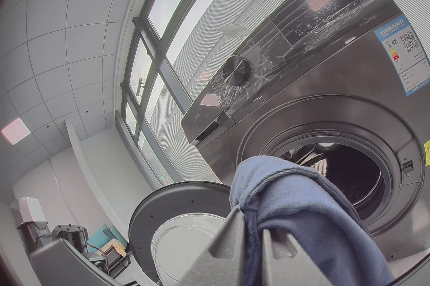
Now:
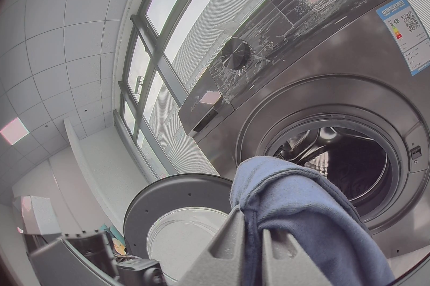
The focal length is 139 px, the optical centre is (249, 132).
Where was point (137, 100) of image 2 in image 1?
[138, 102]
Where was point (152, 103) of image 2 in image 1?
[153, 104]
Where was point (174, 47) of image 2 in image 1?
[175, 49]
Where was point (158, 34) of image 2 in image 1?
[160, 37]
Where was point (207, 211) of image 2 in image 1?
[209, 217]
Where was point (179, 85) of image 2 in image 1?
[180, 87]
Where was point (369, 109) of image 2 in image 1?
[363, 127]
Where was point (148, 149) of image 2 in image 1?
[149, 150]
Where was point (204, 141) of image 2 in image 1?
[206, 150]
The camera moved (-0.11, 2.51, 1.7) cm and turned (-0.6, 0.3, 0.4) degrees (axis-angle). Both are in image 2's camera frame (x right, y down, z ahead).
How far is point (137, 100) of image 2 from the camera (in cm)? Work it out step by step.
In image 1: (138, 102)
Lens distortion: too large to triangulate
Estimated depth ≈ 210.1 cm
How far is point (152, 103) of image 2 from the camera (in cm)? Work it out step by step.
In image 1: (153, 104)
Lens distortion: too large to triangulate
Estimated depth ≈ 189.5 cm
